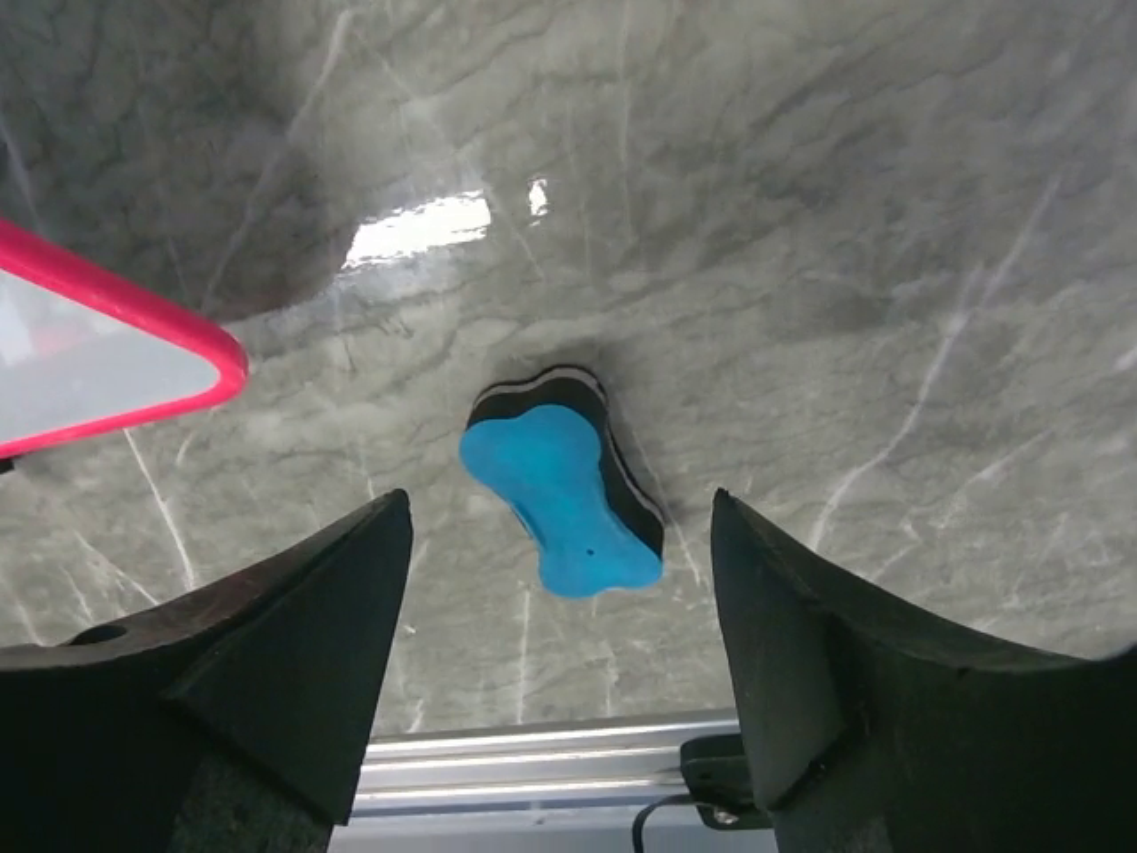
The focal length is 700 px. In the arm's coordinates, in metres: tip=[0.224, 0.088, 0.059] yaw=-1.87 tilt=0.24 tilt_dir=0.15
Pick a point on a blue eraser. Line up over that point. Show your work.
Blue eraser: pixel (539, 445)
Where the gripper would land: (575, 424)
Gap right in the picture ~ -0.010 m
Gap up in the picture ~ -0.006 m
Picture right, in the arm's axes = (cos(yaw), sin(yaw)) = (cos(-1.87), sin(-1.87)) = (-0.295, -0.956)
Picture up, in the arm's axes = (-sin(yaw), cos(yaw)) = (0.956, -0.295)
Move = gap right * picture right + gap up * picture up = -0.010 * (-0.295, -0.956) + (-0.006) * (0.956, -0.295) = (-0.003, 0.011) m
New position = tip + move = (0.224, 0.088) + (-0.003, 0.011) = (0.221, 0.099) m
Distance to move = sqrt((-0.003)**2 + 0.011**2) = 0.011 m
Lined up before the move (within 0.02 m)? 0.011 < 0.02, so yes
